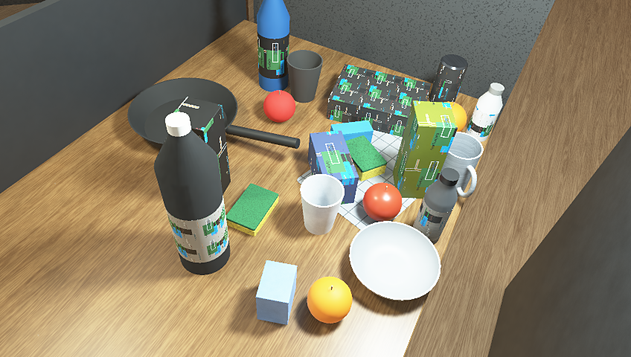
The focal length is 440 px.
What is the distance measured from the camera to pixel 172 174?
589mm

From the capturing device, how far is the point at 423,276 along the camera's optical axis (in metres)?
0.776

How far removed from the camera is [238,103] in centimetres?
109.2

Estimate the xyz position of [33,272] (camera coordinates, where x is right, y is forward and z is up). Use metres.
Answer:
(-0.476, 0.747, -0.159)

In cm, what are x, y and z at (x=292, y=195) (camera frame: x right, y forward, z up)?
(-4.8, 90.1, -3.4)

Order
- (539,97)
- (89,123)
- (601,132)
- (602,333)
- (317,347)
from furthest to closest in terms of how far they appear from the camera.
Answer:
1. (539,97)
2. (601,132)
3. (89,123)
4. (602,333)
5. (317,347)

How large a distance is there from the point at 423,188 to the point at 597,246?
0.395 m

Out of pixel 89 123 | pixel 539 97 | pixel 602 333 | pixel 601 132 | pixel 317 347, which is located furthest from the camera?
pixel 539 97

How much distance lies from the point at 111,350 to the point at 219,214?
261 millimetres

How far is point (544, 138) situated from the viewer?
2.211 meters

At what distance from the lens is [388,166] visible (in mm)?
974

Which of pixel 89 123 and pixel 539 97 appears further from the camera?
pixel 539 97

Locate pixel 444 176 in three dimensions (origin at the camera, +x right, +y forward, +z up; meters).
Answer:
(0.212, 0.727, 0.003)

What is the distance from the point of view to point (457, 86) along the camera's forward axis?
1.080 metres

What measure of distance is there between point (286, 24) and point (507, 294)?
3.851ft

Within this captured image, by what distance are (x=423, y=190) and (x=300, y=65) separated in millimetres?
451

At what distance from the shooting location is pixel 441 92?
1095 millimetres

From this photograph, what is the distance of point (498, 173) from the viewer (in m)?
2.020

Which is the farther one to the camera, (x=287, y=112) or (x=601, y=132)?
(x=601, y=132)

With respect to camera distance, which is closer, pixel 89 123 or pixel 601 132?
pixel 89 123

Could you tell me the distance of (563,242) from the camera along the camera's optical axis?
3.819 feet

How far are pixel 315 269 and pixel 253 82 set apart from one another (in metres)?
0.577

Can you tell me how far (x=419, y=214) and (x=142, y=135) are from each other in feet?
1.925
